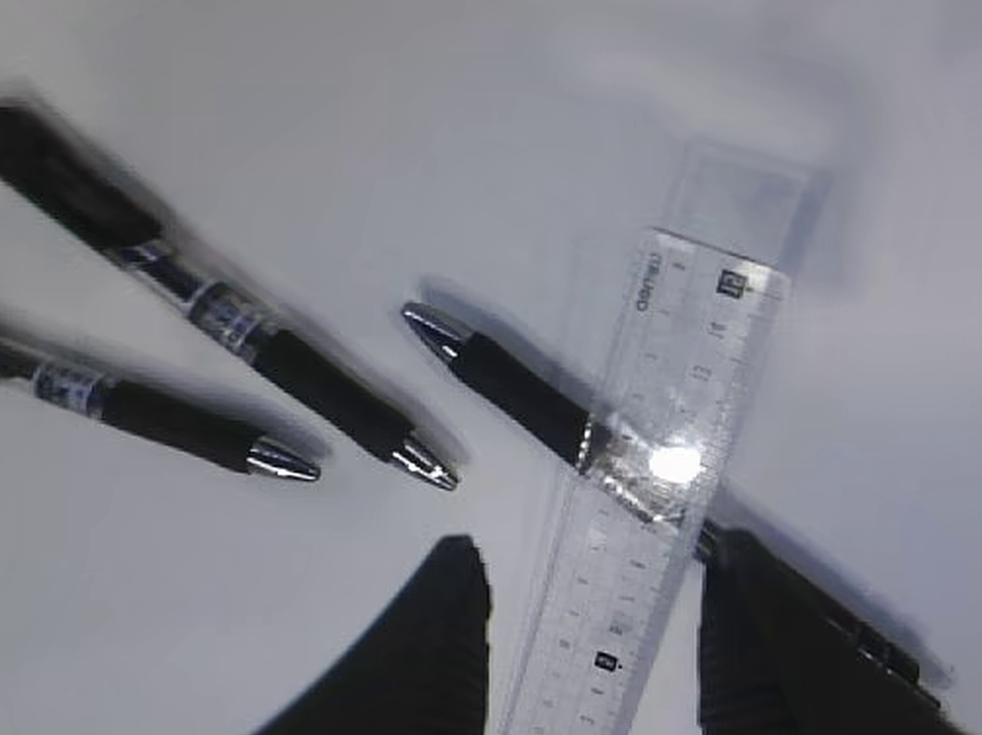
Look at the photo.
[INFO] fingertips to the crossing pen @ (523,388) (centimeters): 9.0
